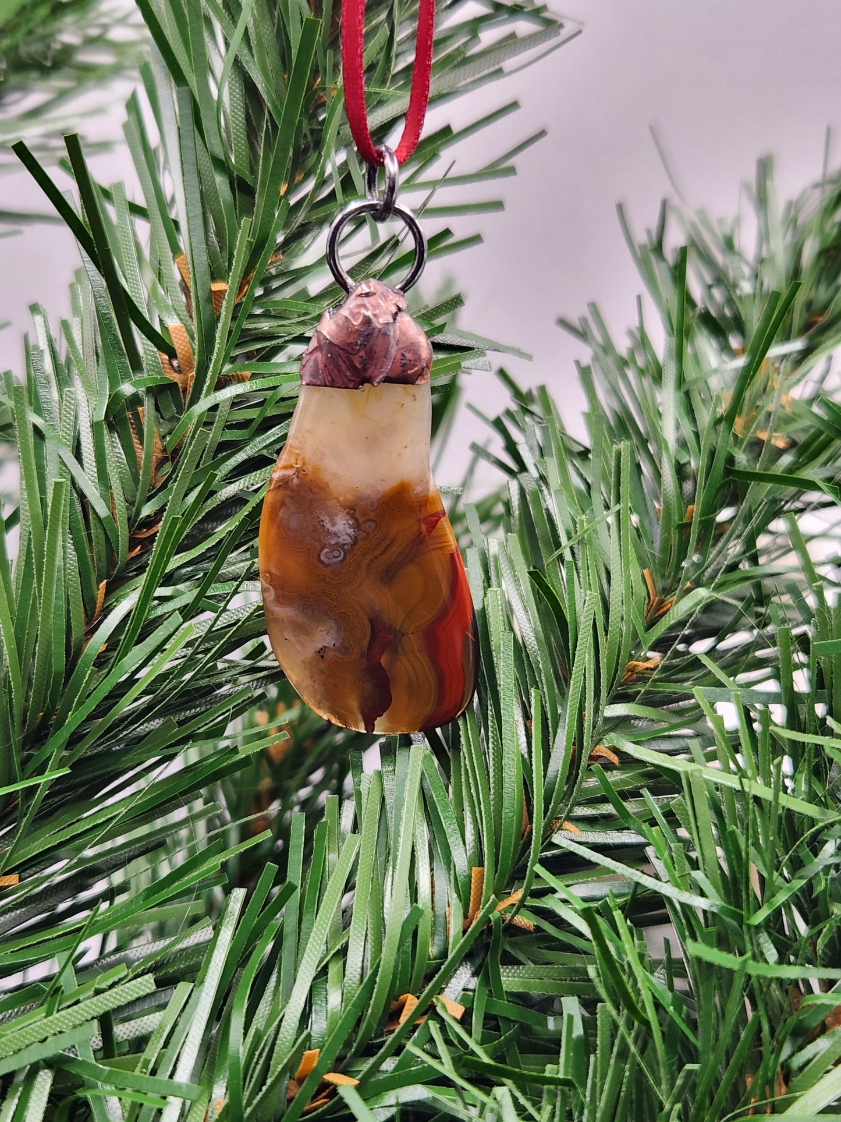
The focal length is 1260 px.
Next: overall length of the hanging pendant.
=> 63 mm
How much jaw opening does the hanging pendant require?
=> 22 mm
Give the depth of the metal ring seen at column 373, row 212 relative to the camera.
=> 155 mm
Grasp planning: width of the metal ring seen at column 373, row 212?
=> 12 mm
